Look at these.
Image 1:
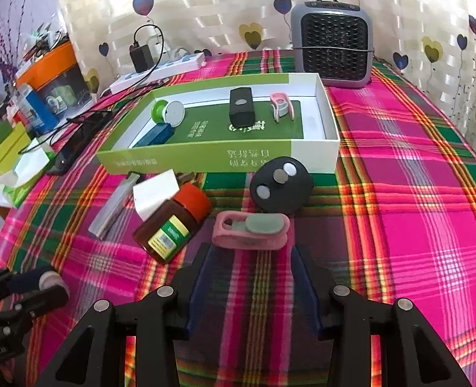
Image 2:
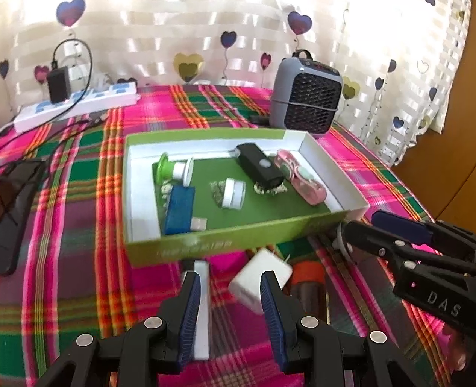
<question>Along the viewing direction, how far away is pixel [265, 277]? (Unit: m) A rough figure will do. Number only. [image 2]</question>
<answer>0.11</answer>
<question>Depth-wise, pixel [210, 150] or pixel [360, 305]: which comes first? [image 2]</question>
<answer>pixel [360, 305]</answer>
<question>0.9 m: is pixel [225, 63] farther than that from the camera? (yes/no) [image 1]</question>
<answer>No</answer>
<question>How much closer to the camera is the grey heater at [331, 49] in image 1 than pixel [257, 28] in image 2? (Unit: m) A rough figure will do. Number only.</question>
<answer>0.22</answer>
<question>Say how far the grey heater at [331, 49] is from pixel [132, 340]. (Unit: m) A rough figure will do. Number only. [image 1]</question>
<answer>0.37</answer>
